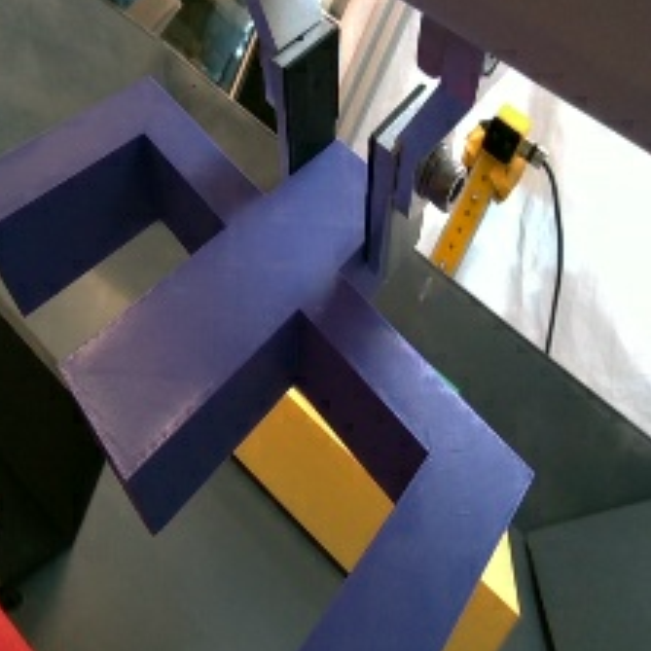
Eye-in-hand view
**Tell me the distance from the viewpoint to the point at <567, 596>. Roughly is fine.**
Estimated at 16 in.

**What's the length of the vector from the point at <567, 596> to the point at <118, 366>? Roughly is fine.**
Around 17 in, point to point.

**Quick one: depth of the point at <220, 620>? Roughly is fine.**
Roughly 9 in from the viewpoint.

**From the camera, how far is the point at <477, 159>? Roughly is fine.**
The depth is 23 in.

